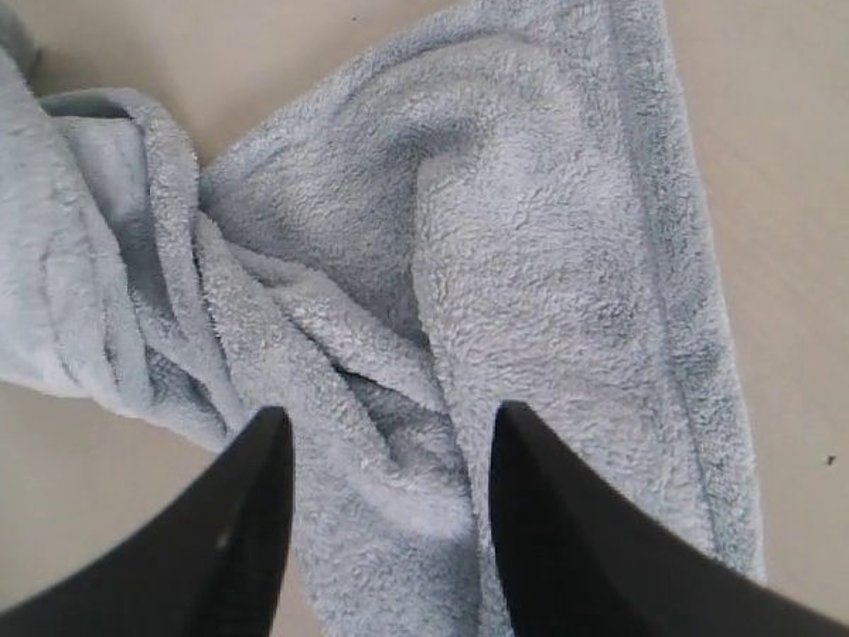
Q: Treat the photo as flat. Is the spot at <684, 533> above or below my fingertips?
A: below
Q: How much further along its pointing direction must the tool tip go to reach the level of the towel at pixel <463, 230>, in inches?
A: 5.2
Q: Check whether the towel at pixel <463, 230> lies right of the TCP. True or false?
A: true
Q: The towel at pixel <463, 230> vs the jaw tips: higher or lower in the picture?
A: higher
